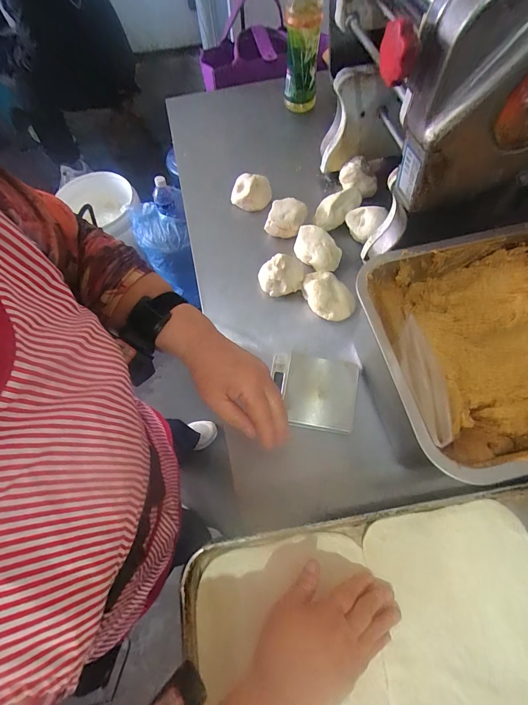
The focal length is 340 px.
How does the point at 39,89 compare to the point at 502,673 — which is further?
the point at 39,89

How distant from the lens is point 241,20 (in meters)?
1.002

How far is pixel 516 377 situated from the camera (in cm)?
42.4

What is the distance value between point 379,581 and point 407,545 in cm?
4.9

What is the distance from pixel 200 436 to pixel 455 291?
0.982m

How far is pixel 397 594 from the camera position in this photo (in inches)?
14.30

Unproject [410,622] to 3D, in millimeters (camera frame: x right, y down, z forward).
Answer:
(153, 282, 354)

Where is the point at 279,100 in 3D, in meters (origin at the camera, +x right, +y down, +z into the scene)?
(0.036, -0.568, 0.765)

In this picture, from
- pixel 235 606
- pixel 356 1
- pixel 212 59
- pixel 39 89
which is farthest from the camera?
pixel 39 89

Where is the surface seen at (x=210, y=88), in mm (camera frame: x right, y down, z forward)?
(-130, -637, 817)

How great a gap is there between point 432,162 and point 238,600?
502 millimetres

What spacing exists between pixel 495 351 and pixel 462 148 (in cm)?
24.0

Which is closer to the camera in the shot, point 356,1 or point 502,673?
point 502,673

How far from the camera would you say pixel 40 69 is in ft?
4.685

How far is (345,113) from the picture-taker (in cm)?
54.4

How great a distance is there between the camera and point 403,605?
1.180ft

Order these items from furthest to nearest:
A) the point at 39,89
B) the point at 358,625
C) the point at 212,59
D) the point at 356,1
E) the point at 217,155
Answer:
1. the point at 39,89
2. the point at 212,59
3. the point at 217,155
4. the point at 356,1
5. the point at 358,625

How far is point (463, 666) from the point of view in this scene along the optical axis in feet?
1.104

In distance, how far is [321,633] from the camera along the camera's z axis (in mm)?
303

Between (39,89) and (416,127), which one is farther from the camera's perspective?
(39,89)

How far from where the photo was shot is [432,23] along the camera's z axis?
1.007 feet

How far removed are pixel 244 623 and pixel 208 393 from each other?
0.240m

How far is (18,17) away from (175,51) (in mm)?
968
